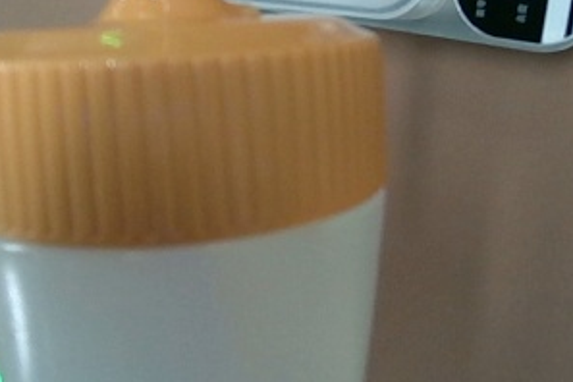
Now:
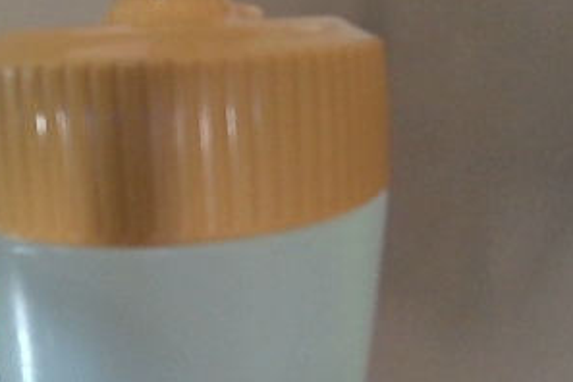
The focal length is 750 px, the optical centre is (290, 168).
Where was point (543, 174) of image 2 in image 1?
[515, 247]
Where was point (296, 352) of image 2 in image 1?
moved
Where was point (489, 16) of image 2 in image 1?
[466, 97]
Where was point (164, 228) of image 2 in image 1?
moved
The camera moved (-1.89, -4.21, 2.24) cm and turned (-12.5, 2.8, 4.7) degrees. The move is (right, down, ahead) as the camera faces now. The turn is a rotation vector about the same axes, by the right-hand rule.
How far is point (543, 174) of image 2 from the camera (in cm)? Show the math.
In image 1: (515, 247)
Lens distortion: small
Without the rotation = (515, 247) rotated by (12.5, -2.8, -4.7) degrees = (475, 66)
Shift in y = 66 - 174 = -108 px
Pixels from centre = 66 - 168 = -102 px
Depth = (focal length * move down - pixels from centre * move ahead) / shift = (750 * (-4.21) - (-102) * 2.24) / (-108) = (-3157.5 - (-228.48)) / (-108) = -2929.02 / (-108) = 27.1 cm
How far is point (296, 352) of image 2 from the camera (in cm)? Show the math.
In image 1: it moved, so can't triangulate
Depth ≈ 8.6 cm
